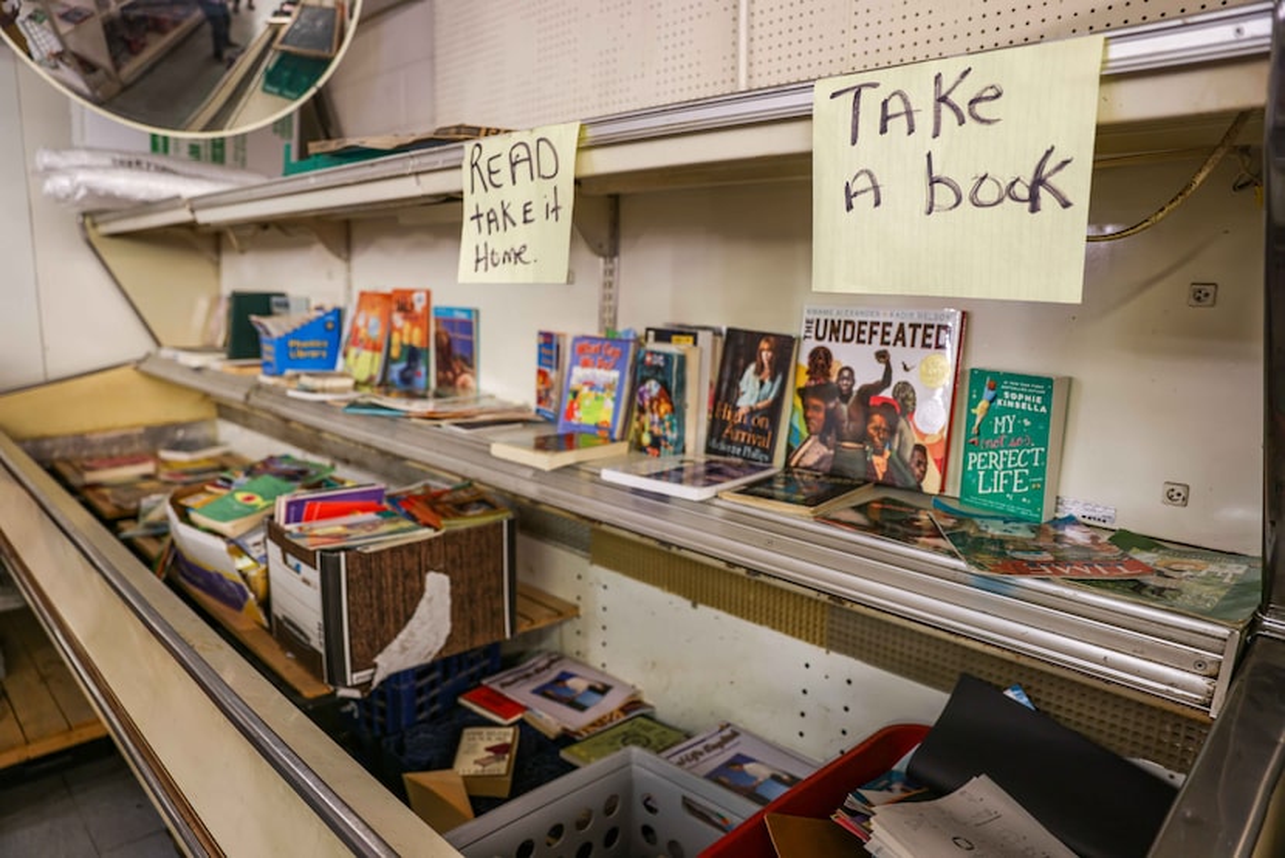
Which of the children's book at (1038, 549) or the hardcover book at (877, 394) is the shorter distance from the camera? the children's book
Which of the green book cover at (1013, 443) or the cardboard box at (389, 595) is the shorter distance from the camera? the green book cover
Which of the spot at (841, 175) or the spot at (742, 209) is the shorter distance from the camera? the spot at (841, 175)
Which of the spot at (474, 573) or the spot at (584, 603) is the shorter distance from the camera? the spot at (474, 573)
